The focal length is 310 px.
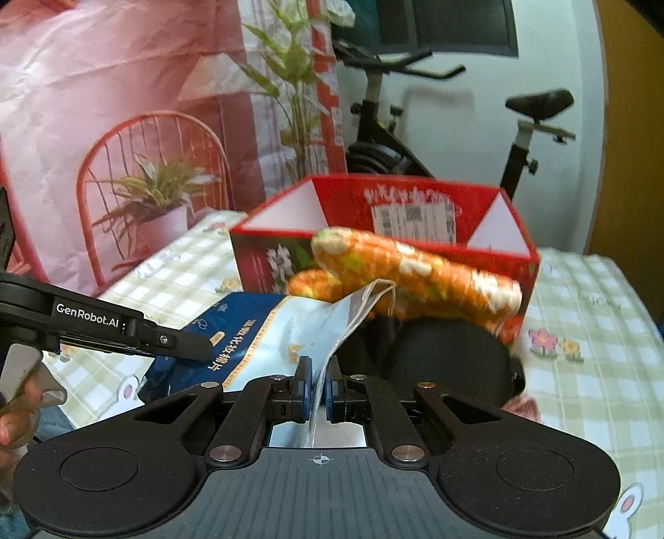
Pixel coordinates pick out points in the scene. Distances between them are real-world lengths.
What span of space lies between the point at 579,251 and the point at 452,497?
3.600ft

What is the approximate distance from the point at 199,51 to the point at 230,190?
412 mm

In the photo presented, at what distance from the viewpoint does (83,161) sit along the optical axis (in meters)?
0.476

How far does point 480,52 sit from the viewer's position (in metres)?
0.878

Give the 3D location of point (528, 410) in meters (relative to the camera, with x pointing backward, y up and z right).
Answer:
(-0.205, -0.103, 0.181)

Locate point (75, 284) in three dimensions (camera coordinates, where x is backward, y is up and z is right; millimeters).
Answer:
(-545, 13, -548)

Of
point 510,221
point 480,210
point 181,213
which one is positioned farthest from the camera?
point 181,213

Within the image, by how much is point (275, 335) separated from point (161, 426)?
133 millimetres

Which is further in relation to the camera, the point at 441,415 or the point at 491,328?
the point at 491,328

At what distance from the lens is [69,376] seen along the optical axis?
12.67 inches

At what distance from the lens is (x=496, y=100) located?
3.063 feet

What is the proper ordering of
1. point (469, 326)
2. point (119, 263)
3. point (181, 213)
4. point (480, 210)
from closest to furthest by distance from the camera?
point (469, 326), point (480, 210), point (119, 263), point (181, 213)

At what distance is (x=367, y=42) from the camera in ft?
4.053

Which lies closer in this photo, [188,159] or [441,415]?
[441,415]

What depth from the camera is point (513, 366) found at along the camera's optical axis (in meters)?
0.185

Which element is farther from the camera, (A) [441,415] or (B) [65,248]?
(B) [65,248]

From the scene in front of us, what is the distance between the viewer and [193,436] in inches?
2.54

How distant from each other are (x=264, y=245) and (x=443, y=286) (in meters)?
0.182

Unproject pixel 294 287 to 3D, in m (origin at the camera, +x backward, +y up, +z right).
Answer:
(-0.286, 0.002, -0.021)

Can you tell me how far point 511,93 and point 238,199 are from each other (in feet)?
3.730

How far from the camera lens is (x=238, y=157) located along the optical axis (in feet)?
2.604

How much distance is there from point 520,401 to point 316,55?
3.643 feet

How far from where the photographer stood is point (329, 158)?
41.66 inches
